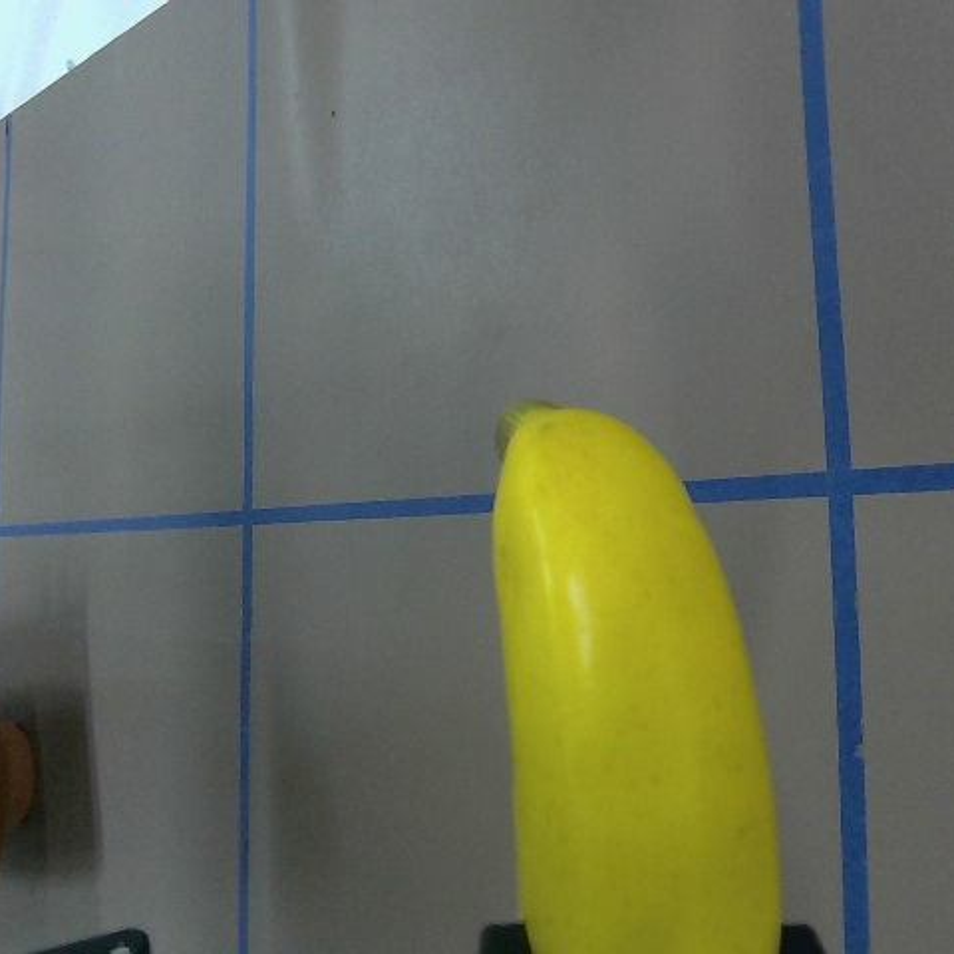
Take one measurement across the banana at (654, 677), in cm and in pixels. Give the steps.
Real span ≈ 3.8 cm
Edges: (508, 689), (749, 670)
Apparent span = √((749 - 508)² + (689 - 670)²) = 242 px
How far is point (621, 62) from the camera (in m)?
0.44
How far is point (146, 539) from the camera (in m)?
0.68
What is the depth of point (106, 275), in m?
0.74
